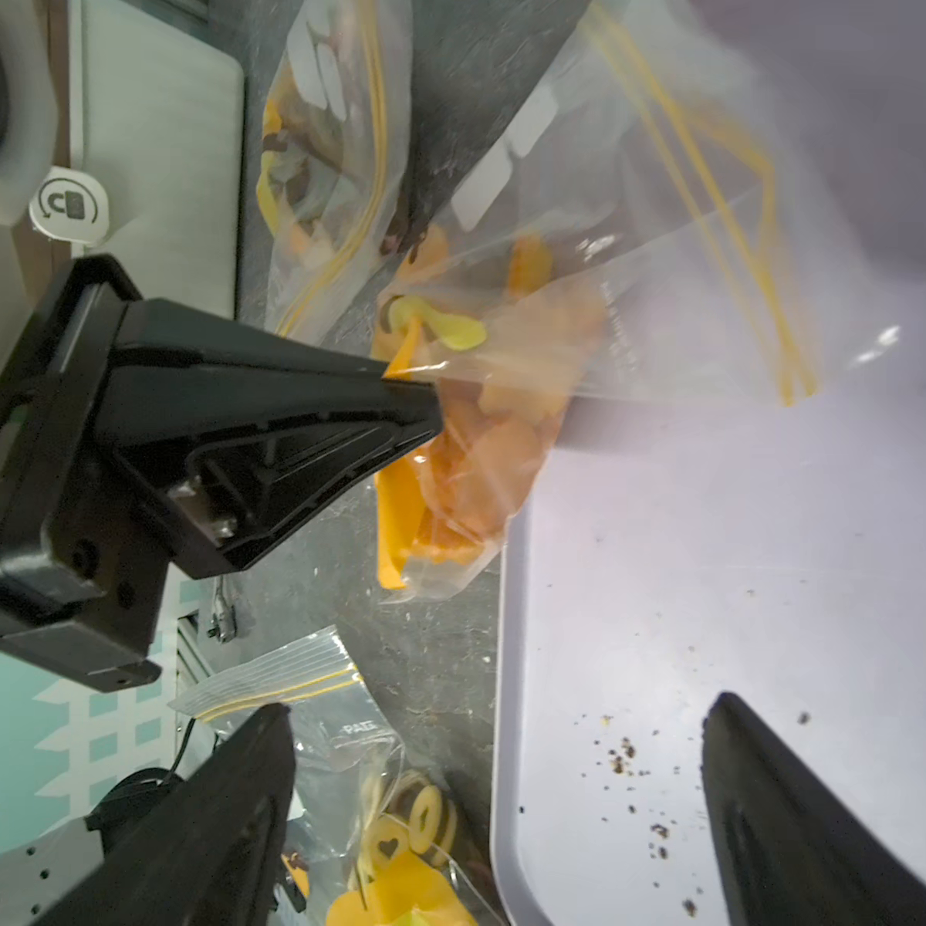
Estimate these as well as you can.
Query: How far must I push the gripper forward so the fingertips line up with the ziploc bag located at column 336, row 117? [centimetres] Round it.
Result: 23 cm.
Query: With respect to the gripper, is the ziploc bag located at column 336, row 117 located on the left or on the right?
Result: Left.
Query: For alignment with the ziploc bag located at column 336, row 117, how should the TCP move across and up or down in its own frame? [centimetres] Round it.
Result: 8 cm left, 11 cm up.
